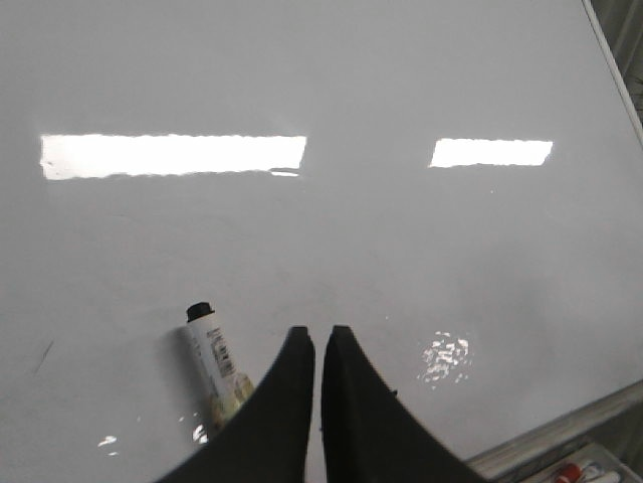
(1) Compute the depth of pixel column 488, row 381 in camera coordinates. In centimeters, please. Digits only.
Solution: 37.8
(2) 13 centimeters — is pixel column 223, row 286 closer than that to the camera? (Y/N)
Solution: N
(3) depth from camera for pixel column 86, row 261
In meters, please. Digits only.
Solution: 0.251
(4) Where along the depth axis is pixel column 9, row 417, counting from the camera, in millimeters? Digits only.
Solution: 221
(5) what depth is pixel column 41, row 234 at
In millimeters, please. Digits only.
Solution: 243
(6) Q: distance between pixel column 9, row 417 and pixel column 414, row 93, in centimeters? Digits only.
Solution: 34.5
